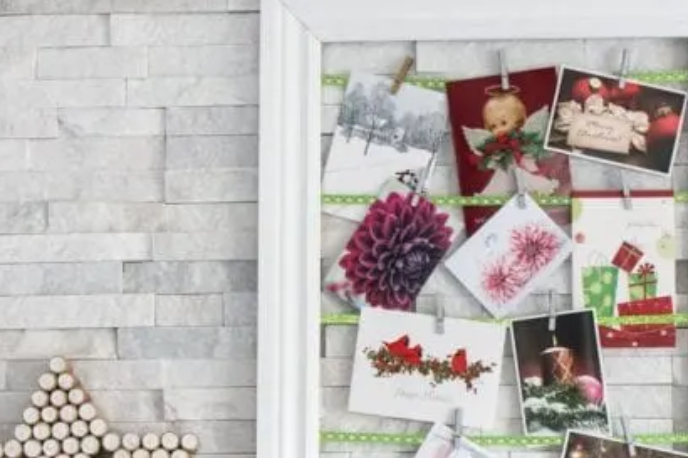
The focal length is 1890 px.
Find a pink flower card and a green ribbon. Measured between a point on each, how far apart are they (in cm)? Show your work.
Pink flower card: at (391, 250), depth ≈ 208.8 cm
Green ribbon: at (494, 437), depth ≈ 209.2 cm
Difference in the image plane ≈ 23.4 cm
Depth difference = 209.2 - 208.8 = 0.4 cm
Straight-line distance = sqrt(difference in the image plane^2 + depth difference^2) = sqrt(23.4^2 + 0.4^2) = 23.4 cm
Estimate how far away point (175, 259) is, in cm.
209.8
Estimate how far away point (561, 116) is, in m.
2.09
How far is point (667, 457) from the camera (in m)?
2.08
